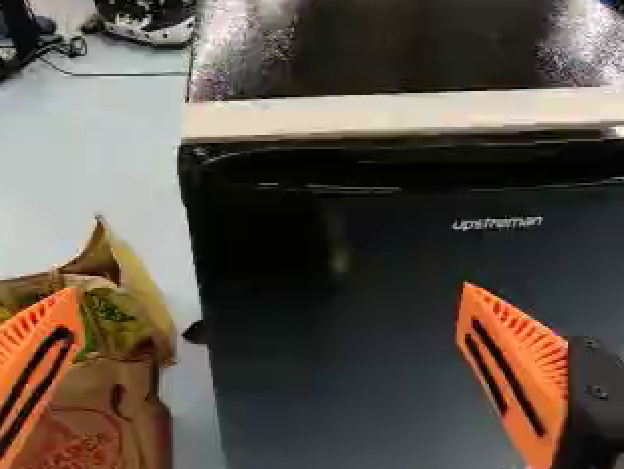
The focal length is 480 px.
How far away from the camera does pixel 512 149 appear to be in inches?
13.73

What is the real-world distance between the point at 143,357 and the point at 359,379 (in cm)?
34.9

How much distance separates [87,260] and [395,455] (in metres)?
0.590

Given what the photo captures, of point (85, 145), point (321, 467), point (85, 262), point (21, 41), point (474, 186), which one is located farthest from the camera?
point (21, 41)

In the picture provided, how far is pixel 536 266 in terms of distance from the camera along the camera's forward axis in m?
0.423

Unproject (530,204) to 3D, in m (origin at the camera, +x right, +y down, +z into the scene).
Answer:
(0.158, -0.023, 0.366)

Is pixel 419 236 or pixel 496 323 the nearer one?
pixel 496 323

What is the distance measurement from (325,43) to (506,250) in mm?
244

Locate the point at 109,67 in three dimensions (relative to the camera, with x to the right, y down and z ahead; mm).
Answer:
(-881, -728, 1970)

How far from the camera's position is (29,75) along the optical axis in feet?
6.216

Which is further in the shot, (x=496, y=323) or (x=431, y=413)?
(x=431, y=413)

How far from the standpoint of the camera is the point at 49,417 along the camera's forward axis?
0.686 meters

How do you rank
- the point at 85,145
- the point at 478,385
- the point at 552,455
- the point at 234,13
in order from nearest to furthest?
the point at 552,455 → the point at 234,13 → the point at 478,385 → the point at 85,145

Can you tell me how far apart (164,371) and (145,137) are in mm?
894

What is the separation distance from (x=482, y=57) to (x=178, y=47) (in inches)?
78.61

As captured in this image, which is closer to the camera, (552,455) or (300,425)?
(552,455)

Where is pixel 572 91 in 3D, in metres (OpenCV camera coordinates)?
(0.210, -0.117, 0.401)

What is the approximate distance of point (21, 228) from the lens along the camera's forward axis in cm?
129.0

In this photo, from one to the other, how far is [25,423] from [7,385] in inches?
0.76

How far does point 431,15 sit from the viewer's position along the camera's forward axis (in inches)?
19.78

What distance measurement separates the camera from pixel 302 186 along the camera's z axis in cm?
32.9

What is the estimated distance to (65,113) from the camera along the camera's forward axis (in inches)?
66.96

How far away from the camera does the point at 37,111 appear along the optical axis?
1.702 metres
